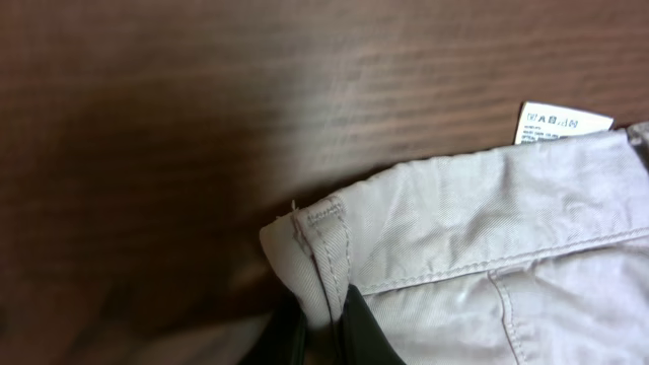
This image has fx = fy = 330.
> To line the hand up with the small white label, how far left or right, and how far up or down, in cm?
Right 7.9 centimeters, up 4.1 centimeters.
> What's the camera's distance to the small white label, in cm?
Around 11.4 centimeters.
